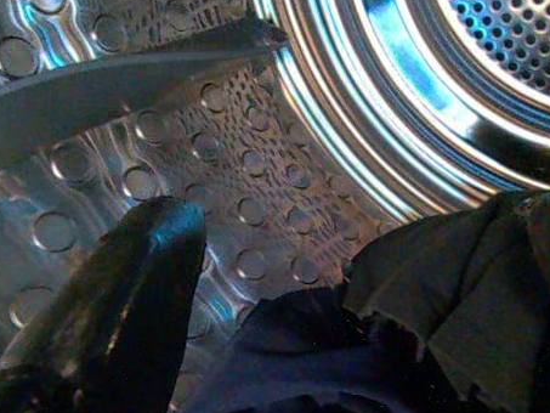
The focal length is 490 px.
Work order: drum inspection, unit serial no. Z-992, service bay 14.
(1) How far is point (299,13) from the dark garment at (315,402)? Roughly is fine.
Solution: 13 in
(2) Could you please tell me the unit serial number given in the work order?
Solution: Z-992
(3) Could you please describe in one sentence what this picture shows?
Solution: The picture shows the inside of a shiny metal drum with raised round bumps and a perforated area, with dark cloth lying at the bottom and dark gripper-like parts reaching in from the left.
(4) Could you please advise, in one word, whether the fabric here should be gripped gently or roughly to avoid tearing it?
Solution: Gently
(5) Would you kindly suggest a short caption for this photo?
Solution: Dark fabric inside a metal drum
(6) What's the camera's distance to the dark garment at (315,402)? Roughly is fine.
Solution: 8 in
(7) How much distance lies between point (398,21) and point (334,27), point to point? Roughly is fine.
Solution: 2 in
